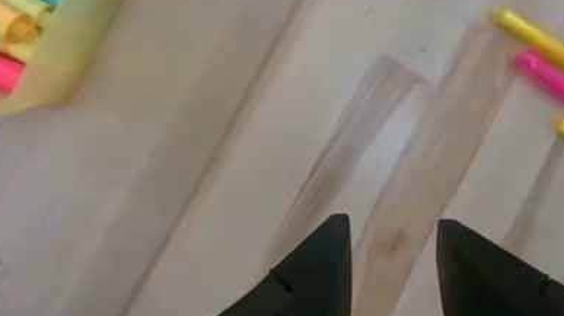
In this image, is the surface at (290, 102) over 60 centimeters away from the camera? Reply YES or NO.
NO
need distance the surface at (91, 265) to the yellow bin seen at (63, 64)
11.4 centimeters
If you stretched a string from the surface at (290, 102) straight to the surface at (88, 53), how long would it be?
11.4 centimeters
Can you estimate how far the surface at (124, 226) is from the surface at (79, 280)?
3.9 centimeters
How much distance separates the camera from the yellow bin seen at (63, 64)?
25.6 centimeters
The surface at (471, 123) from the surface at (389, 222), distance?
8.1 centimeters
